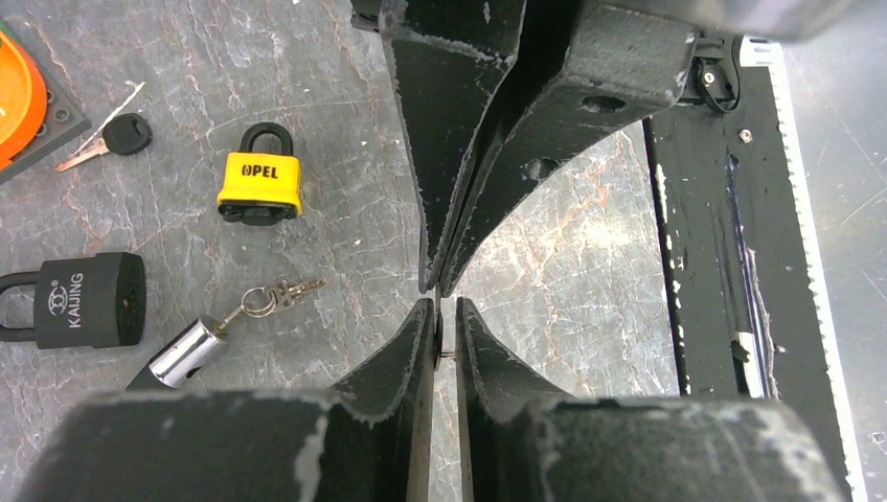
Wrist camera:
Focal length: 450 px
What's the silver lock cylinder's width?

2.2 cm

I'm curious how wide the yellow padlock seen at [256, 199] is.
A: 17.2 cm B: 33.8 cm C: 8.8 cm D: 4.5 cm

D

